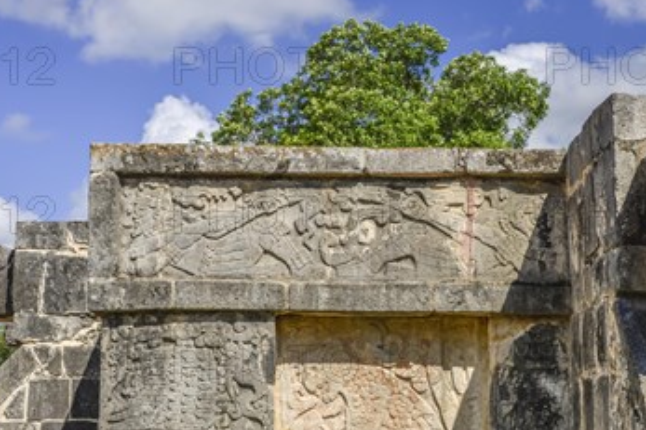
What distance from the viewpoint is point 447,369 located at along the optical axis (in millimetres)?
4599

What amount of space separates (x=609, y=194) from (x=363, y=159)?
4.02ft

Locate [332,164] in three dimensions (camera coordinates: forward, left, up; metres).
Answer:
(4.57, -0.04, 0.23)

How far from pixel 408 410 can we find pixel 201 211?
1351mm

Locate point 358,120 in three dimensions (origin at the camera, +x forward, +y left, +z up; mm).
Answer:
(17869, -646, 1722)

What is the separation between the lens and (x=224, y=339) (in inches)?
176

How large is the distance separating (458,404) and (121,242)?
68.9 inches

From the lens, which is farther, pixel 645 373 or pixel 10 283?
pixel 10 283

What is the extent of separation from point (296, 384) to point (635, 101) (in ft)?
6.54

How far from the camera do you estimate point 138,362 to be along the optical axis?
14.7 ft

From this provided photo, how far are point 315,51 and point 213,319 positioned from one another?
51.6 feet

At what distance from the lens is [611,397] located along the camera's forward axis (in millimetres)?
3768

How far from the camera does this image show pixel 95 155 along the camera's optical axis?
4.59m

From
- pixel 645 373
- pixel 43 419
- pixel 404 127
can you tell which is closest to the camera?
pixel 645 373

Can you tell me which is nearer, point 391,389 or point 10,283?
point 391,389

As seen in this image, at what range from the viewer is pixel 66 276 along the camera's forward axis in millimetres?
7217

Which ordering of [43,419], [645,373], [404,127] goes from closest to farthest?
[645,373] → [43,419] → [404,127]

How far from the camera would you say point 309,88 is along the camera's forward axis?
19458 millimetres

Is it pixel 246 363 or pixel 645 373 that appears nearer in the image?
pixel 645 373

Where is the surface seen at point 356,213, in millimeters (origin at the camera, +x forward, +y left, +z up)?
(4578, -157, 8)

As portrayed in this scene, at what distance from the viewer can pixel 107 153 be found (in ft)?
15.0

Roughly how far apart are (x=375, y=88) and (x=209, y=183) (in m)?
14.4

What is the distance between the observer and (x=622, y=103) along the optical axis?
12.5 ft
